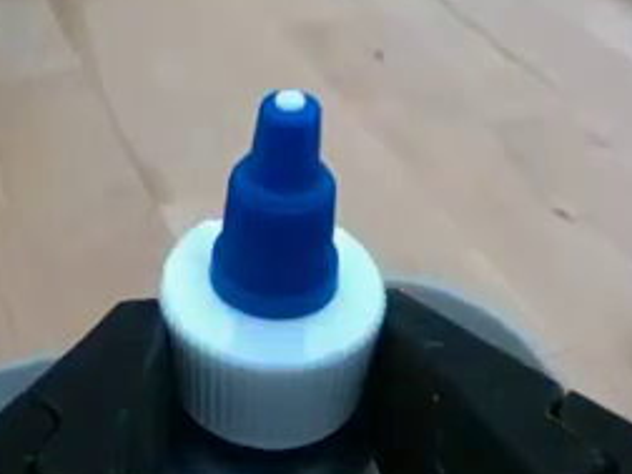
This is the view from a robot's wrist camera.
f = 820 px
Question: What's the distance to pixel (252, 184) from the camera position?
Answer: 90 millimeters.

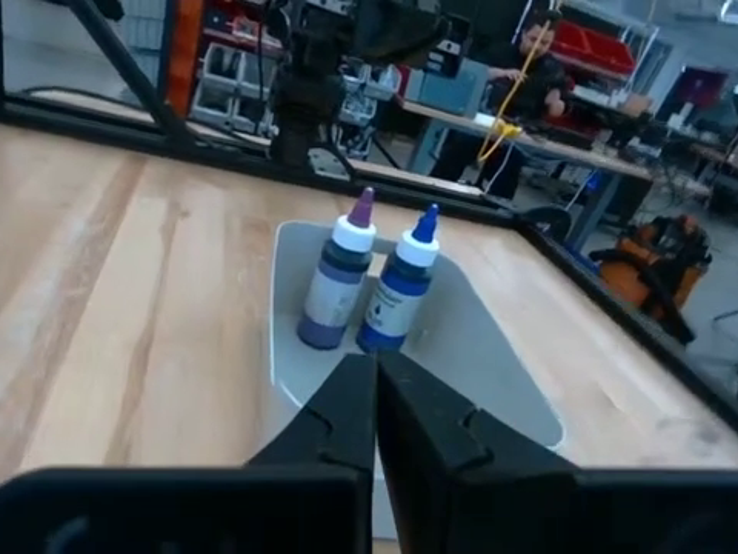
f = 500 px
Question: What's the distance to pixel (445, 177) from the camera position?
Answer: 2625 millimeters.

